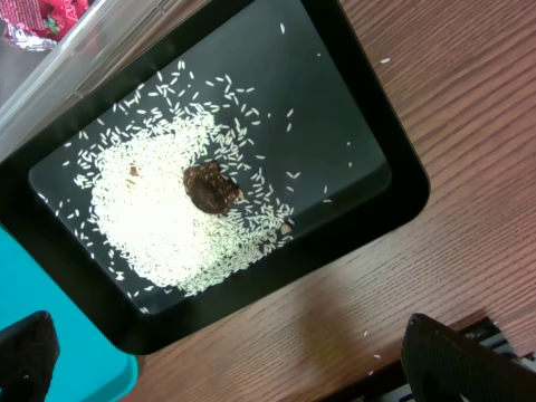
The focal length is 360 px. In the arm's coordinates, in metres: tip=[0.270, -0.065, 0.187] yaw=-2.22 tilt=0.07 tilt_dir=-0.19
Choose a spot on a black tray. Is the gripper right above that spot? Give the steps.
Black tray: at (379, 189)
Going straight down, the gripper lands at: (238, 155)
Error right in the picture ≈ 0.109 m
Error up in the picture ≈ -0.026 m
Picture right, in the arm's axes = (cos(yaw), sin(yaw)) = (cos(-2.22), sin(-2.22)) = (-0.605, -0.797)
Picture up, in the arm's axes = (-sin(yaw), cos(yaw)) = (0.797, -0.605)
Move = error right · picture right + error up · picture up = 0.109 · (-0.605, -0.797) + (-0.026) · (0.797, -0.605) = (-0.087, -0.071) m
Target = tip + move = (0.270, -0.065) + (-0.087, -0.071) = (0.183, -0.136) m
Distance to move = √((-0.087)² + (-0.071)²) = 0.112 m
Lined up (within 0.02 m)? 0.112 ≥ 0.02, so no
